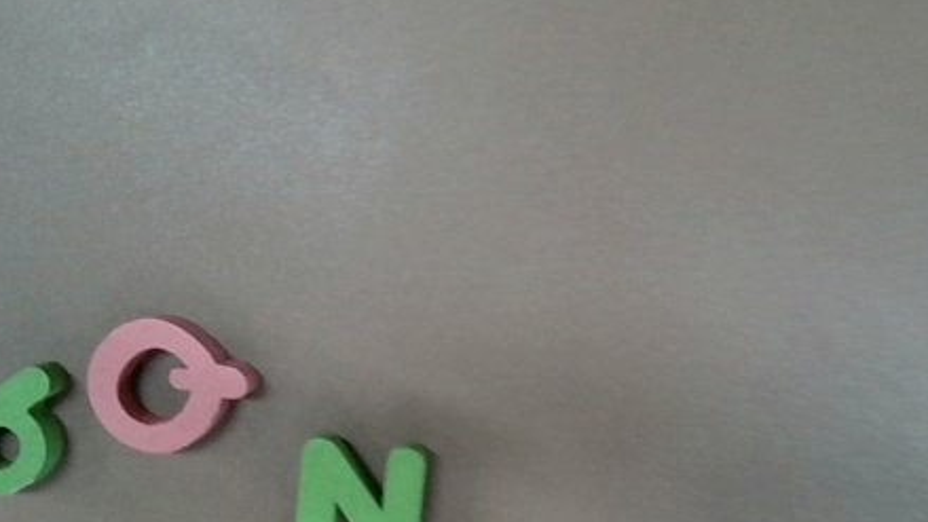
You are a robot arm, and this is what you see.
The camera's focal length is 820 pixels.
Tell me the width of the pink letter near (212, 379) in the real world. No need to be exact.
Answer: approximately 3cm
